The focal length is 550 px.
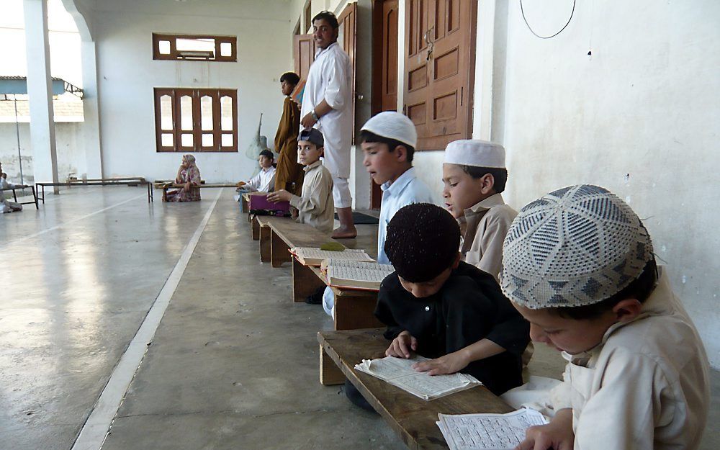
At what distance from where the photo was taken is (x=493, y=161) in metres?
2.11

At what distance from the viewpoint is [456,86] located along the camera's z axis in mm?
4355

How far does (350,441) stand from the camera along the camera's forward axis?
1.61 metres

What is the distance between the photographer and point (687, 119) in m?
2.05

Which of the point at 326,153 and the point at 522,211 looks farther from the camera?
the point at 326,153

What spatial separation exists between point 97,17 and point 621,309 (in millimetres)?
16759

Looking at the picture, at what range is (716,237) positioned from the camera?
1.97 meters

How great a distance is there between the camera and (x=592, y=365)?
90 centimetres

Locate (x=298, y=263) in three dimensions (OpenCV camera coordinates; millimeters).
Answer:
(-351, 222, 3115)

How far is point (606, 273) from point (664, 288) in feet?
0.52

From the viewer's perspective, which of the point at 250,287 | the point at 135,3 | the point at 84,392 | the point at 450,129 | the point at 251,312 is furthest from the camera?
the point at 135,3

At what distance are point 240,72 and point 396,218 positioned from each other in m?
15.1

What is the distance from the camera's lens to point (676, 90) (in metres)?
2.10

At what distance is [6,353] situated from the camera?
234 cm

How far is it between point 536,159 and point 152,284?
2527mm

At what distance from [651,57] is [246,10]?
1497 centimetres

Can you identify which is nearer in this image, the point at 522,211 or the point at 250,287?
the point at 522,211

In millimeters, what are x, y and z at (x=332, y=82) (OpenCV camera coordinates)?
(-231, -1186, 4539)

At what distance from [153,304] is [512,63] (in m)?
2.60

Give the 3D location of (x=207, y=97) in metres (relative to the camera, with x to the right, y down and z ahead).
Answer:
(-4.36, -3.65, 15.62)

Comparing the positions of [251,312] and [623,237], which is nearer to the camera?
[623,237]

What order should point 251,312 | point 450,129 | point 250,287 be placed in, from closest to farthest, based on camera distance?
point 251,312, point 250,287, point 450,129

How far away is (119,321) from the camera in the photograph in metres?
2.79
